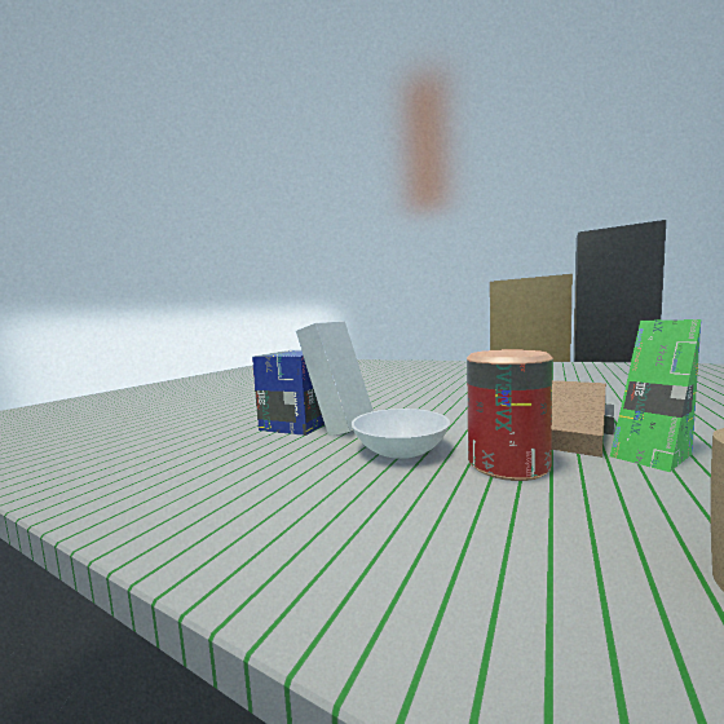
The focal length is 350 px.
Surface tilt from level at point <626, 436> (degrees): 64 deg
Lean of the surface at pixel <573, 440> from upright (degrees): 15 deg
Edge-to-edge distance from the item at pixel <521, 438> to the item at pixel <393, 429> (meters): 0.020 meters
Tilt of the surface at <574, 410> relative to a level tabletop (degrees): 15 deg
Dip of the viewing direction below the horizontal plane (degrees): 7 deg
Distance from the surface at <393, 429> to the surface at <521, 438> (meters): 0.164 meters
